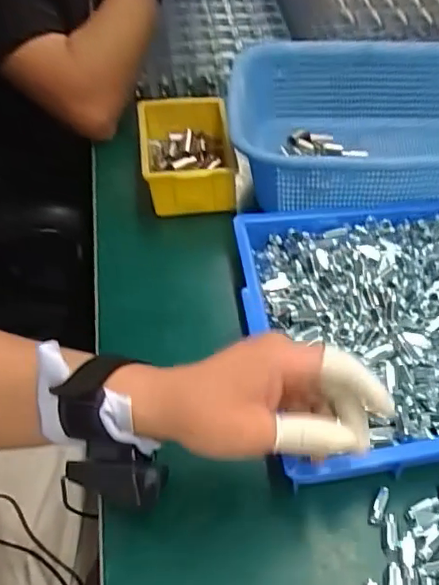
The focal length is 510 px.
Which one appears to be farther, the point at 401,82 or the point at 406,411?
the point at 401,82

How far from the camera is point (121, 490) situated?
1.134 ft

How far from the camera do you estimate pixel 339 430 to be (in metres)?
0.284

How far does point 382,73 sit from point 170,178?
1.047 feet

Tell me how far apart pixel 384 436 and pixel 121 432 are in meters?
0.192

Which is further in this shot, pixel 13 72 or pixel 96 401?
pixel 13 72

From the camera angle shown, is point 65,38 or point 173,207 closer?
point 173,207

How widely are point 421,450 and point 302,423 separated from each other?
0.120m

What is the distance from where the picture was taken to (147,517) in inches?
14.42

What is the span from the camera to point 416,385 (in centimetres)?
38.0

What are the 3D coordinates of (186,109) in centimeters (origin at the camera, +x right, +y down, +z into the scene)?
(-3.1, -20.2, 68.3)

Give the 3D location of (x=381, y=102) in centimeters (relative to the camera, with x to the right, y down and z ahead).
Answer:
(21.7, -23.8, 71.6)

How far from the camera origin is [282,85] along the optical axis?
0.703 meters

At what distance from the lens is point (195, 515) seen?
1.205 ft

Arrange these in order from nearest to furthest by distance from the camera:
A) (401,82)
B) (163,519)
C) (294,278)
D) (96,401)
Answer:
(96,401) → (163,519) → (294,278) → (401,82)

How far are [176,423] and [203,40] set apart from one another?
725 millimetres

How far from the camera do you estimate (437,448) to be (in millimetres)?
345

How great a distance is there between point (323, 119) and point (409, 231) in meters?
0.270

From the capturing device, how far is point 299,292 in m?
0.470

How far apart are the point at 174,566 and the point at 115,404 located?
0.131m

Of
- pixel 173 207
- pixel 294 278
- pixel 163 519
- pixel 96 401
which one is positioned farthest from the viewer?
pixel 173 207

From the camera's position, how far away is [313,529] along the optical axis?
0.349m

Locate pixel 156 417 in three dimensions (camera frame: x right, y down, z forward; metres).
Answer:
(-0.037, 0.077, 0.310)
